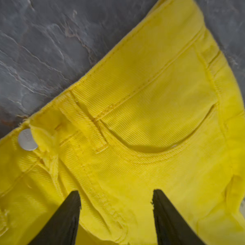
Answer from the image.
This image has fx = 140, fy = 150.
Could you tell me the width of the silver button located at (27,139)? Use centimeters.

1.2 cm

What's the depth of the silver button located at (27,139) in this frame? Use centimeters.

10.8 cm

